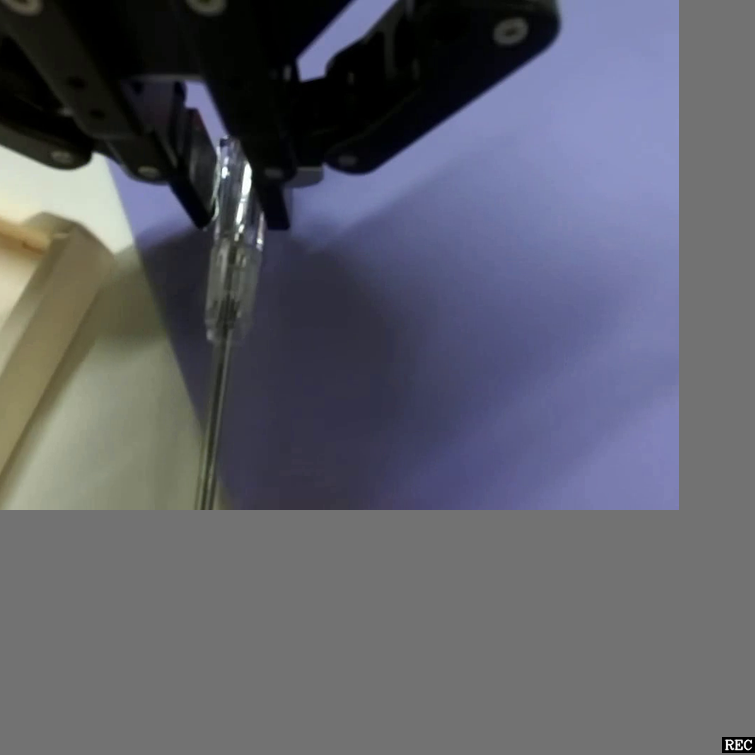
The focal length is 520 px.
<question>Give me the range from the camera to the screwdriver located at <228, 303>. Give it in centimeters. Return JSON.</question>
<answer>{"estimate_cm": 15.9}</answer>
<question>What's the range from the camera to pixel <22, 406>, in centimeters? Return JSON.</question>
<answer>{"estimate_cm": 15.3}</answer>
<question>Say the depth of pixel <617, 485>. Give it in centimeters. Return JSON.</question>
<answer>{"estimate_cm": 14.4}</answer>
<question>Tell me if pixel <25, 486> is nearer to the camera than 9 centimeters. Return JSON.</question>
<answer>{"estimate": false}</answer>
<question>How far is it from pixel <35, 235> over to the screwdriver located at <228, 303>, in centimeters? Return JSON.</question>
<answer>{"estimate_cm": 6.8}</answer>
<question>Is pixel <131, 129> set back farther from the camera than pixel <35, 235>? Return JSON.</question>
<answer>{"estimate": false}</answer>
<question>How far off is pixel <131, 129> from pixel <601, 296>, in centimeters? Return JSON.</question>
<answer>{"estimate_cm": 14.3}</answer>
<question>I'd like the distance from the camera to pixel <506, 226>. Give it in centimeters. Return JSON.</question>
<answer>{"estimate_cm": 17.4}</answer>
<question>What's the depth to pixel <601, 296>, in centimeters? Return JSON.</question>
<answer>{"estimate_cm": 16.4}</answer>
